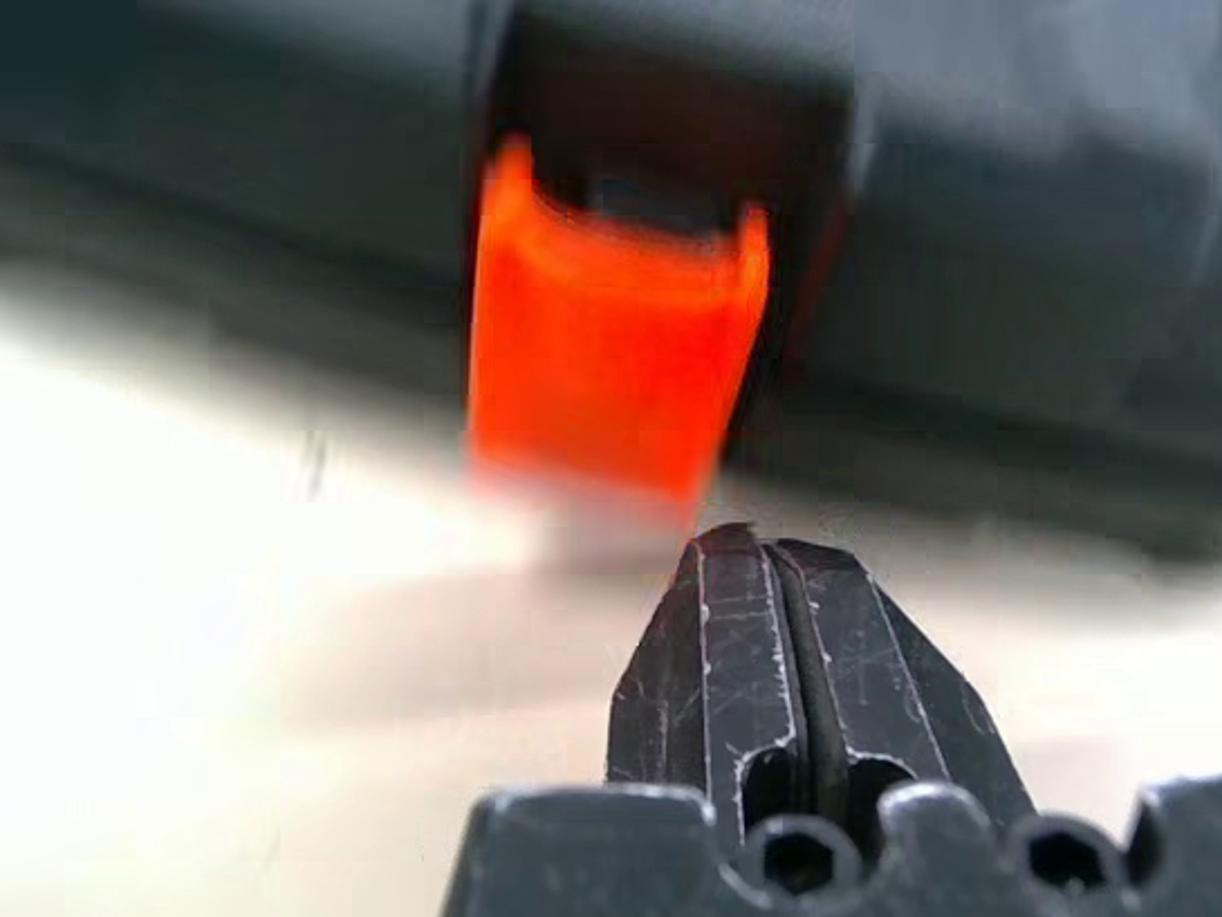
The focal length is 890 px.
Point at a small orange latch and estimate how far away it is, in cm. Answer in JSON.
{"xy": [613, 330], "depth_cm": 8.6}
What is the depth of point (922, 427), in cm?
10.9
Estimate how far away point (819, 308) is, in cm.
9.6
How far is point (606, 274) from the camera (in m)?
0.081
